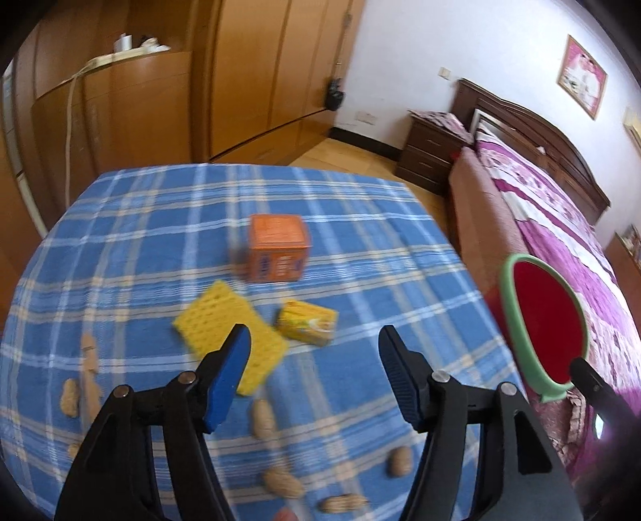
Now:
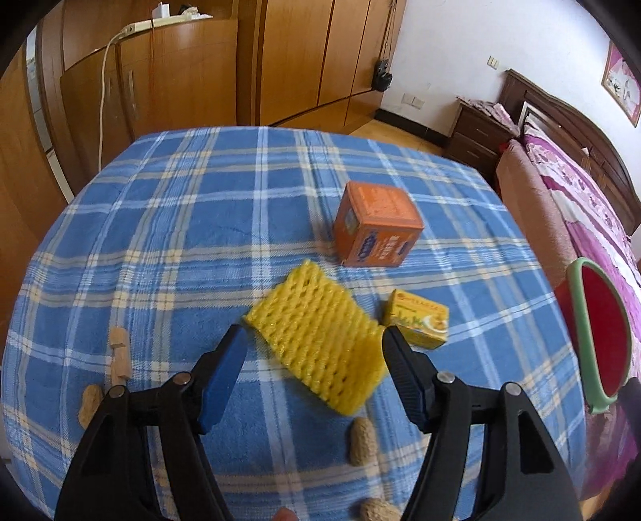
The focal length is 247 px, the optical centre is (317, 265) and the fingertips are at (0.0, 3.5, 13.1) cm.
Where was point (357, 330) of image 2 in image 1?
[252, 331]
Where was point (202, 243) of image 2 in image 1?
[147, 270]
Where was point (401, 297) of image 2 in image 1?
[292, 305]
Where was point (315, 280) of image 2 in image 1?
[224, 294]
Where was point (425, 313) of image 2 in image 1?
[312, 317]
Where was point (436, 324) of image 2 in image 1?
[321, 325]
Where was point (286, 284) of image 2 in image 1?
[201, 298]
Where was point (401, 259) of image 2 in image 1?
[299, 274]
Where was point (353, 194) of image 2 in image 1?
[252, 225]
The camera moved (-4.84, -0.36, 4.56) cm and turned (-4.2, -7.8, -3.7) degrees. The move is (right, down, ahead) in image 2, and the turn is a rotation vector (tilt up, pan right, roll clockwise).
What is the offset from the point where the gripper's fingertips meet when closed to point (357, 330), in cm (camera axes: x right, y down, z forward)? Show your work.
Match in image 1: (252, 331)
Lens distortion: too large to triangulate
Estimated depth ≈ 13.3 cm
Right of the camera = (x - centre x) · depth / focal length = (357 - 317) · 13.3 / 247 = 2.2 cm
Down from the camera = (y - centre y) · depth / focal length = (330 - 265) · 13.3 / 247 = 3.5 cm
From the fingertips = (right, down, depth) - fingertips = (2.2, 3.5, 13.3) - (0.0, 3.5, 13.1) = (2.2, 0.0, 0.2) cm
Between the fingers? maybe
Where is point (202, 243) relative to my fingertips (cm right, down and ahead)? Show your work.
Match in image 1: (147, 270)
Lens distortion: too large to triangulate
Estimated depth ≈ 17.1 cm
Right of the camera ≈ -8.6 cm
Down from the camera ≈ -1.6 cm
From the fingertips = (right, down, depth) - fingertips = (-8.6, -1.6, 17.1) - (0.0, 3.5, 13.1) = (-8.6, -5.1, 4.0) cm
Between the fingers? no
